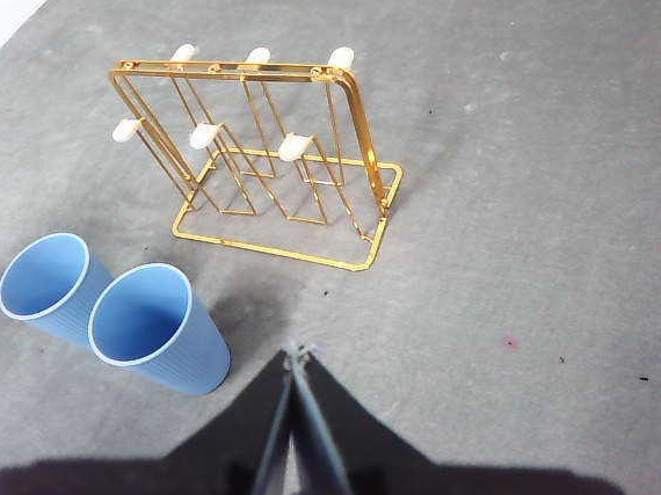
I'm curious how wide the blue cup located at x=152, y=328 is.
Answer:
7.7 centimetres wide.
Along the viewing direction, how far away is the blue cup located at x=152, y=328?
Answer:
45.0 centimetres, roughly.
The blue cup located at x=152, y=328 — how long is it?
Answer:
It comes to about 11.5 centimetres.
